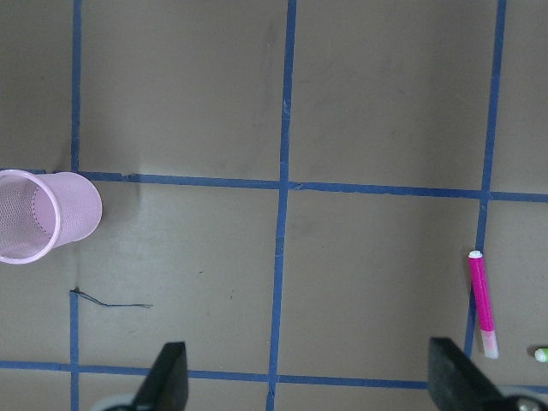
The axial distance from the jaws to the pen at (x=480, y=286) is 12.0 in.
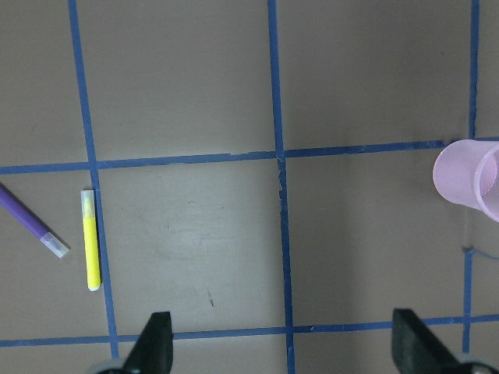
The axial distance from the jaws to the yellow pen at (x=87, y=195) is 11.9 in.
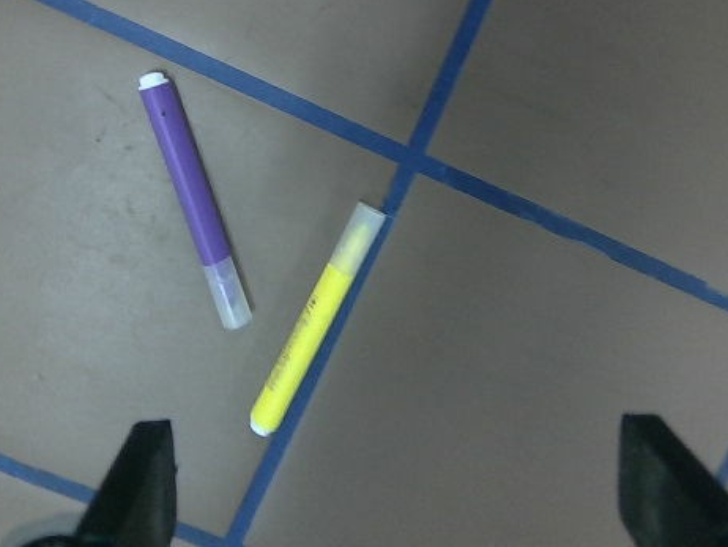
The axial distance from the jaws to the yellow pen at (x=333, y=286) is 8.4 in.
